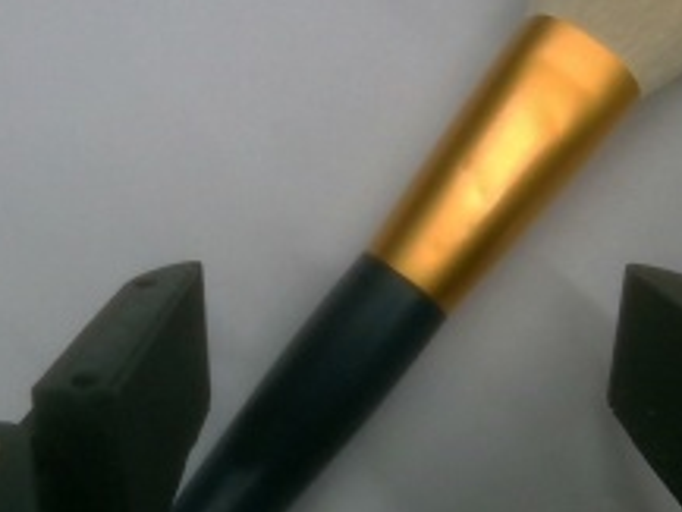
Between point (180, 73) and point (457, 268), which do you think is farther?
point (180, 73)

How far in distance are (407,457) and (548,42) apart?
66 mm

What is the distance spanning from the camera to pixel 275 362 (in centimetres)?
10.2

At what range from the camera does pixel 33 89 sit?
12.3 cm

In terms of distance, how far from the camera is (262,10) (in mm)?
121

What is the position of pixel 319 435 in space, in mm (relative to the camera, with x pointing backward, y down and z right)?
(-98, 26, -3)

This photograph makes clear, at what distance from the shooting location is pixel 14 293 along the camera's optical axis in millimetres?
117

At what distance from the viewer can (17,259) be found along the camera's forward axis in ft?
0.388

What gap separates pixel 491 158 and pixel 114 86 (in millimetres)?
68

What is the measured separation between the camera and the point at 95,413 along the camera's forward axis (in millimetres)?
63

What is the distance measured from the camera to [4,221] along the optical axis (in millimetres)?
119

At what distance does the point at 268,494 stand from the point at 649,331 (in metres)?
0.057

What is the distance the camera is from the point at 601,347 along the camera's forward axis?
0.355 ft

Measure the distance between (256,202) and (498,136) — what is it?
0.138 feet

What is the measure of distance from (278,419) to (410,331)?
0.023 m

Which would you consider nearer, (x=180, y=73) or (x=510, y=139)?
(x=510, y=139)

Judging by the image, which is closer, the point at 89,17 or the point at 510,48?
the point at 510,48

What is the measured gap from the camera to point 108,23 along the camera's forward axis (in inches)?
4.85

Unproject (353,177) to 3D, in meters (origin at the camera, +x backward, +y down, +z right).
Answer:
(-0.115, -0.013, 0.002)

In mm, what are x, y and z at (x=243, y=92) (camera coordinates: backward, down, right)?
(-119, -28, -17)
